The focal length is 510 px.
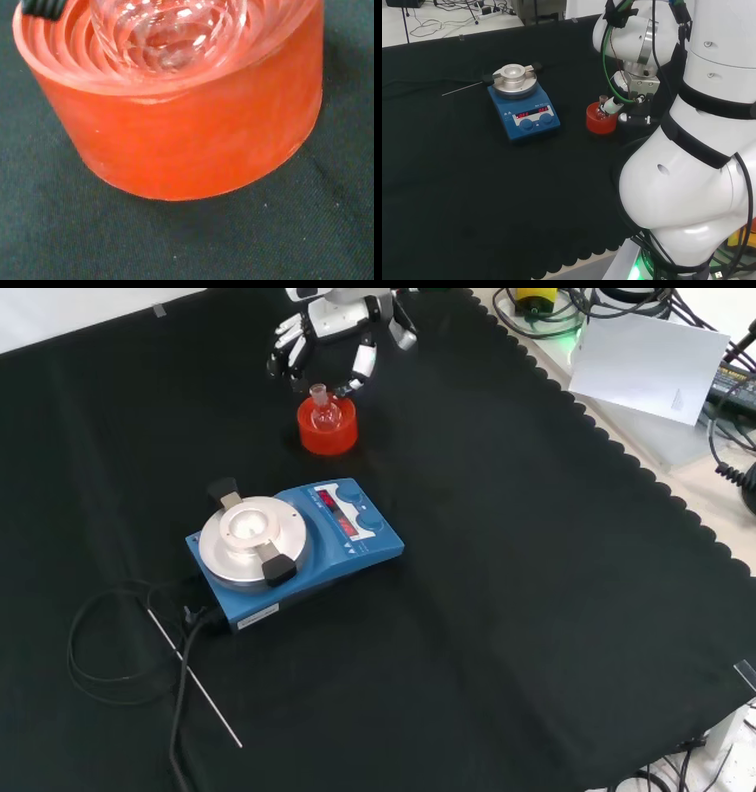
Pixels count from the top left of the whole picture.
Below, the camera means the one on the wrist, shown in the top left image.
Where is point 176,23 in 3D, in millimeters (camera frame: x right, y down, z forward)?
(-3, -35, 154)

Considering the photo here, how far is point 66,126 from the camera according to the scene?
16.2 centimetres

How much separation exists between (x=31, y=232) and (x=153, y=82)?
2.46 inches

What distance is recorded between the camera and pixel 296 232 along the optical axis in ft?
0.49

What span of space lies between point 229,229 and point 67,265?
0.05 m

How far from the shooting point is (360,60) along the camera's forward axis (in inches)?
7.36

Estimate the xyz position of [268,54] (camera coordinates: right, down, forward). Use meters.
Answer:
(0.020, -0.021, 0.129)

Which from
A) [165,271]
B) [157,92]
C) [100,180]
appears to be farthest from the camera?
[100,180]

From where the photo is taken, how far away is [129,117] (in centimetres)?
13.4

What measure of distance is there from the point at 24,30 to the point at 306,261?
10.6cm

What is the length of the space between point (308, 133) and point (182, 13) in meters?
0.06

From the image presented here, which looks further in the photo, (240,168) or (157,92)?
(240,168)

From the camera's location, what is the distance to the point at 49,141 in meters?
0.19

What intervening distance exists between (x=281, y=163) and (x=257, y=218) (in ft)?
0.07

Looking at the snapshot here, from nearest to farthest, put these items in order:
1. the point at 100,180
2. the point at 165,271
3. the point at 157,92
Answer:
the point at 157,92 → the point at 165,271 → the point at 100,180

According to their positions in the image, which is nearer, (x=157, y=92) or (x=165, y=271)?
(x=157, y=92)

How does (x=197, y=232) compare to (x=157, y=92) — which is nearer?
(x=157, y=92)

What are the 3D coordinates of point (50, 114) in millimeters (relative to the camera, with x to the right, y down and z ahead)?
(-53, -10, 200)

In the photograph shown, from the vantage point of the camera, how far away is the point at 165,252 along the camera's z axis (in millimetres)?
153

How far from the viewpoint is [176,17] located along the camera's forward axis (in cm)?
15.4

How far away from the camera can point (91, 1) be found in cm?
16.0

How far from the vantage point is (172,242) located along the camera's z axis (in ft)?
0.51
